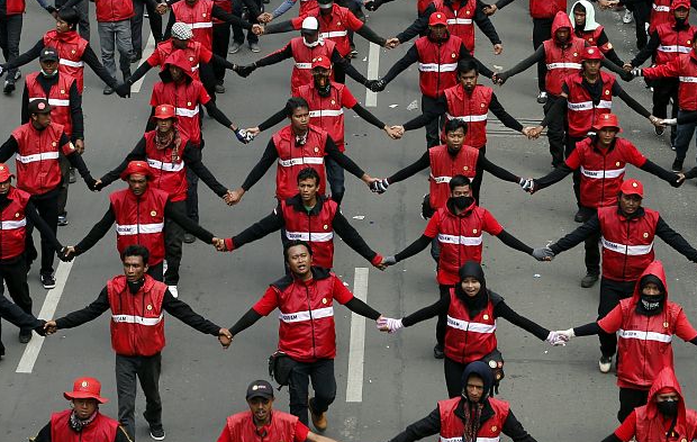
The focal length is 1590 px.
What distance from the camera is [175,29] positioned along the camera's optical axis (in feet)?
61.0

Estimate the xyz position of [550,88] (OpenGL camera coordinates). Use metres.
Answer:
(2.48, 1.63, -19.47)

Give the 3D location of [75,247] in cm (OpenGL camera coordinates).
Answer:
(-263, -26, -1532)

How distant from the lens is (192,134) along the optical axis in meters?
18.1

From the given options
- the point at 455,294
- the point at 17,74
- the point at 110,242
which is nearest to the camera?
the point at 455,294

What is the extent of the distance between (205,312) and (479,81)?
23.7 feet

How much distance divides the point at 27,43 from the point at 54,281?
23.1 feet

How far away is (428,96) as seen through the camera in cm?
1902

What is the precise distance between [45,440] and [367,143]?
9.03 meters

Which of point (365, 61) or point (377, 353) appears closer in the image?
point (377, 353)

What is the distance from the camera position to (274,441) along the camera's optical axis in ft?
39.3

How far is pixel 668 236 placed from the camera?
590 inches

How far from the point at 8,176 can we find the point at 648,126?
30.1ft

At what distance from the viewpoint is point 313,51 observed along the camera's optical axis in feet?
62.6

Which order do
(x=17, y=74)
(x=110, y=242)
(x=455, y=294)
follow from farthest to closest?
(x=17, y=74) > (x=110, y=242) > (x=455, y=294)

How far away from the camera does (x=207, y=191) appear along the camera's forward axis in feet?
63.3

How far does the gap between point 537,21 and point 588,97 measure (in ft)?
11.5

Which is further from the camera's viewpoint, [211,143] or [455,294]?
[211,143]

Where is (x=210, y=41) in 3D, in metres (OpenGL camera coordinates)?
(-1.77, 2.31, -20.41)

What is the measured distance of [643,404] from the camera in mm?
14012

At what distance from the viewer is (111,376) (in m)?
15.6

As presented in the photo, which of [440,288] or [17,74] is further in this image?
[17,74]

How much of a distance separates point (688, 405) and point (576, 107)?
4.56 m
